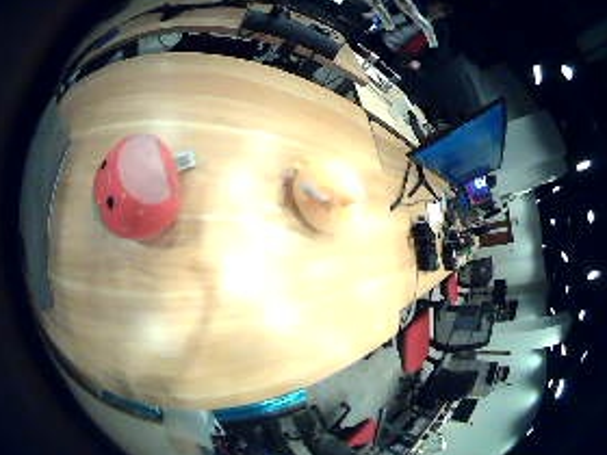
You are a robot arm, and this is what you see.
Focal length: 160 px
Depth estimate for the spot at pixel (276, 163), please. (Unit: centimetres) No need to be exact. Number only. 29
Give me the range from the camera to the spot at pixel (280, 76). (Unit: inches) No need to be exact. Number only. 13
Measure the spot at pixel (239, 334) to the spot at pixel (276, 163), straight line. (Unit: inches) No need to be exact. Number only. 12
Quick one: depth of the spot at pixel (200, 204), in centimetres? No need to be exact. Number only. 22
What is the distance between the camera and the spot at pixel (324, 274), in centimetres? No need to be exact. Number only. 30
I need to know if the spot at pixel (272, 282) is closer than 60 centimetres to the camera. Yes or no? Yes
